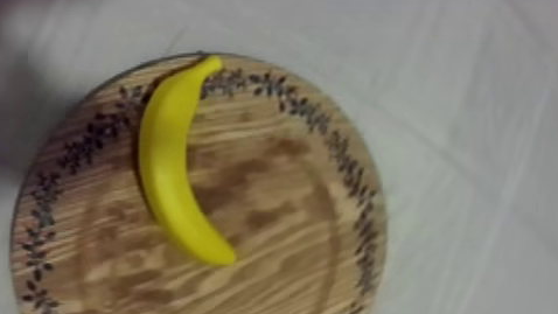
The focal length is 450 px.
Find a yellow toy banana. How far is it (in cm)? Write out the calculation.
Location: (174, 102)
Opposite edges: (177, 72), (190, 252)
Size in the image = √((190 − 177)² + (252 − 72)²) = 180 px
Actual size ≈ 13.1 cm
Depth = focal length × actual size / size in the image = 450 × 13.1 / 180 = 32.8 cm
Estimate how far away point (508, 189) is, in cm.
49.4
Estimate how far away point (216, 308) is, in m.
0.364
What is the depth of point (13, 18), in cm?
27.1
